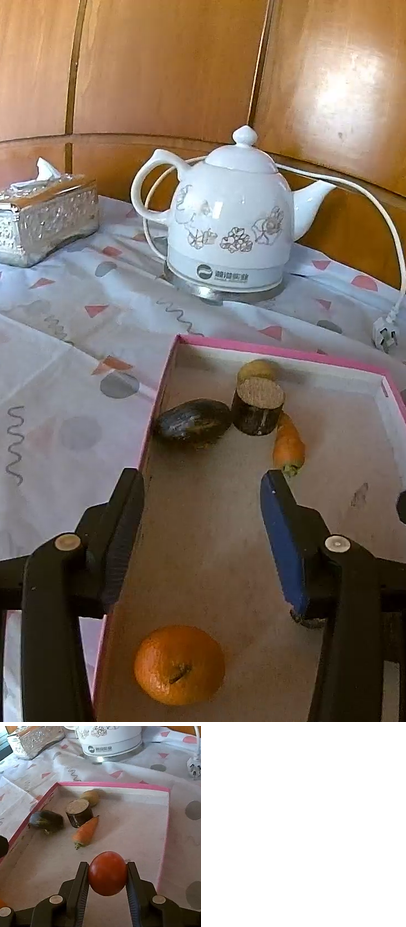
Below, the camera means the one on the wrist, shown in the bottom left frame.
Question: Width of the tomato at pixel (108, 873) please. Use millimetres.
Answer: approximately 24 mm

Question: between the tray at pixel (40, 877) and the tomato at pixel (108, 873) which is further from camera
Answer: the tray

